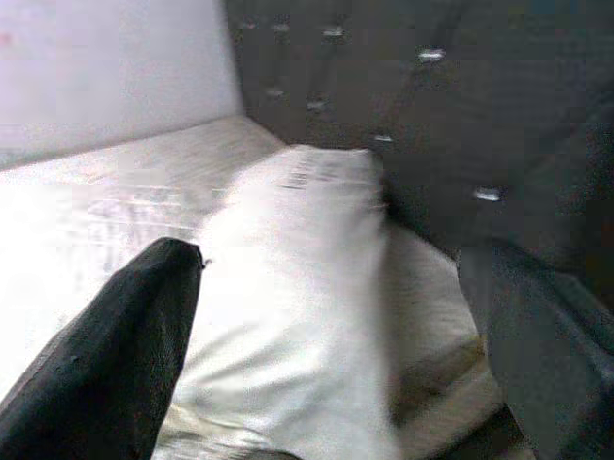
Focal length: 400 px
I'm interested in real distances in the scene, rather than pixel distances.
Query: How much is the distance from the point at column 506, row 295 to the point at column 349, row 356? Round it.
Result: That's roughly 0.34 m.
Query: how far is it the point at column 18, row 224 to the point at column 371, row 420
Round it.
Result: roughly 1.06 m
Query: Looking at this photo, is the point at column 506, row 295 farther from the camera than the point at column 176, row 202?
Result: no
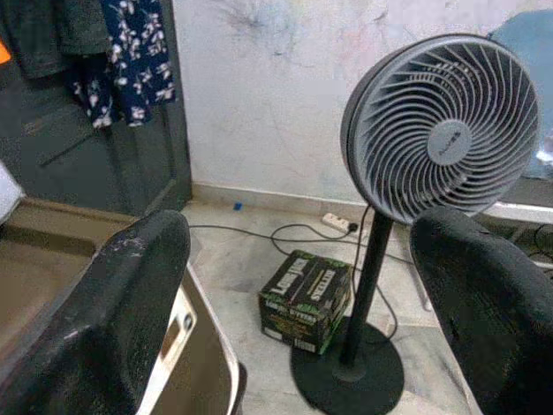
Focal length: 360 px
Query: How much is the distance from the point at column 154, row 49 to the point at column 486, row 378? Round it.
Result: That's roughly 1.06 m.
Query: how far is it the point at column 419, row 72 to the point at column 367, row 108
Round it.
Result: roughly 0.08 m
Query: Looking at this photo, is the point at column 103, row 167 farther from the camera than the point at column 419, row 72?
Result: yes
